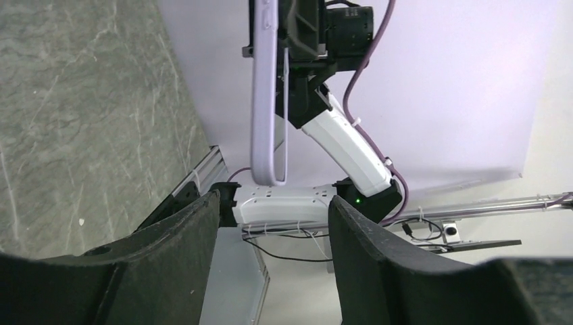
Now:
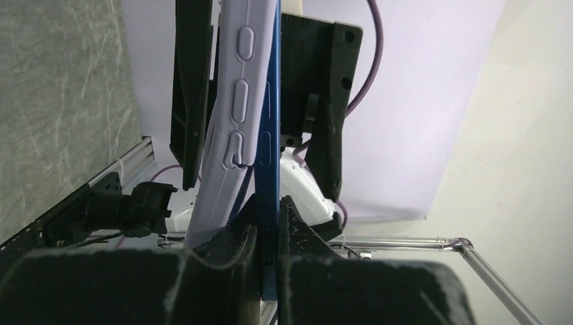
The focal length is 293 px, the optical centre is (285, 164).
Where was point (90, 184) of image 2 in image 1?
[174, 194]
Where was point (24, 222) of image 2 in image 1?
[130, 231]
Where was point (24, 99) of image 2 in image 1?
[111, 136]
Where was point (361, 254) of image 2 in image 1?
[444, 225]
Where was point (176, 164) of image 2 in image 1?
[247, 167]
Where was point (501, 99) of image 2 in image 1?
out of view
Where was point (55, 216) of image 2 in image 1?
[150, 223]
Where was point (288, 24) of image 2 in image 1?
moved
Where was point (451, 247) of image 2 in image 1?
[559, 204]
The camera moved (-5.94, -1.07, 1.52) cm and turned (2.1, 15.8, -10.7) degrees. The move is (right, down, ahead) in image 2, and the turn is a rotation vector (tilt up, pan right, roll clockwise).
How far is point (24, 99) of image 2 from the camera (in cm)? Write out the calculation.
Same point in image 1: (111, 136)
Lens distortion: small
Without the rotation = (111, 136) rotated by (-2.1, -15.8, 10.7) degrees = (-11, 93)
Disparity in x = -11 - 24 = -35 px
Pixels from centre = -11 - 285 = -296 px
Depth = (focal length * move right - pixels from centre * move ahead) / disparity = (293 * (-5.94) - (-296) * 1.52) / (-35) = (-1740.42 - (-449.92)) / (-35) = -1290.5 / (-35) = 36.9 cm
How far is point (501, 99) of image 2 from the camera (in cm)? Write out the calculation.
Same point in image 1: out of view, so can't triangulate
Estimated depth: about 82.8 cm
